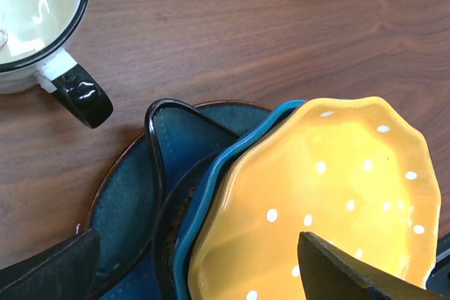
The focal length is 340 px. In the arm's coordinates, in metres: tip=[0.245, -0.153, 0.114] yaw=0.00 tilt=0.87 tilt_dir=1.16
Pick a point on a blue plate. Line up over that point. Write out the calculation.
Blue plate: at (194, 231)
Spot straight below the gripper: (181, 228)
Offset right in the picture: about 0.003 m
Offset up in the picture: about 0.000 m
Picture right, in the arm's axes = (cos(yaw), sin(yaw)) = (cos(0.00), sin(0.00)) = (1.000, 0.000)
Picture up, in the arm's axes = (-sin(yaw), cos(yaw)) = (0.000, 1.000)
Move = offset right * picture right + offset up * picture up = 0.003 * (1.000, 0.000) + 0.000 * (0.000, 1.000) = (0.003, 0.000) m
New position = tip + move = (0.245, -0.153) + (0.003, 0.000) = (0.248, -0.153) m
Distance to move = sqrt(0.003^2 + 0.000^2) = 0.003 m
Already lined up (within 0.02 m)? 0.003 < 0.02, so yes
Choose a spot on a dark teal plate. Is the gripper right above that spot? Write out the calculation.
Dark teal plate: at (118, 222)
Spot straight below the gripper: (181, 228)
Offset right in the picture: about -0.019 m
Offset up in the picture: about -0.006 m
Picture right, in the arm's axes = (cos(yaw), sin(yaw)) = (cos(0.00), sin(0.00)) = (1.000, 0.000)
Picture up, in the arm's axes = (-sin(yaw), cos(yaw)) = (0.000, 1.000)
Move = offset right * picture right + offset up * picture up = -0.019 * (1.000, 0.000) + (-0.006) * (0.000, 1.000) = (-0.019, -0.006) m
New position = tip + move = (0.245, -0.153) + (-0.019, -0.006) = (0.226, -0.159) m
Distance to move = sqrt((-0.019)^2 + (-0.006)^2) = 0.01992 m
Lined up (within 0.02 m)? 0.01992 < 0.02, so yes
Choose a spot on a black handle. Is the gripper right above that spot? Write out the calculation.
Black handle: at (82, 95)
Spot straight below the gripper: (181, 228)
Offset right in the picture: about -0.044 m
Offset up in the picture: about 0.062 m
Picture right, in the arm's axes = (cos(yaw), sin(yaw)) = (cos(0.00), sin(0.00)) = (1.000, 0.000)
Picture up, in the arm's axes = (-sin(yaw), cos(yaw)) = (0.000, 1.000)
Move = offset right * picture right + offset up * picture up = -0.044 * (1.000, 0.000) + 0.062 * (0.000, 1.000) = (-0.044, 0.062) m
New position = tip + move = (0.245, -0.153) + (-0.044, 0.062) = (0.201, -0.091) m
Distance to move = sqrt((-0.044)^2 + 0.062^2) = 0.076 m
Lined up (within 0.02 m)? 0.076 >= 0.02, so no
